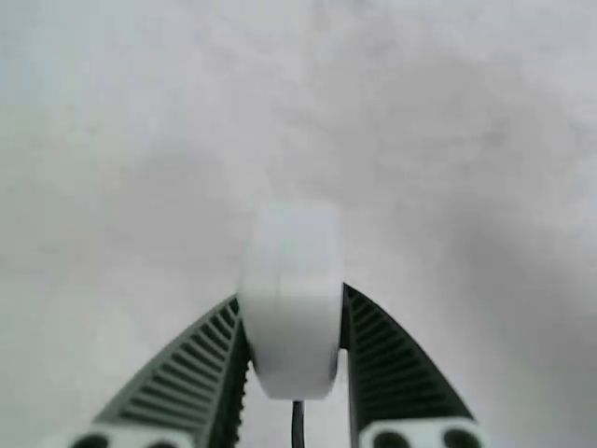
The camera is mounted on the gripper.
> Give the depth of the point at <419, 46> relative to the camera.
13.1 cm
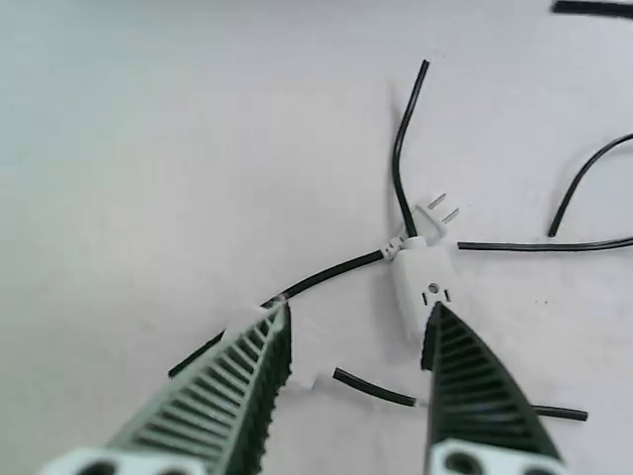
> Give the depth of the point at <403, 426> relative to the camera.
20.5 cm
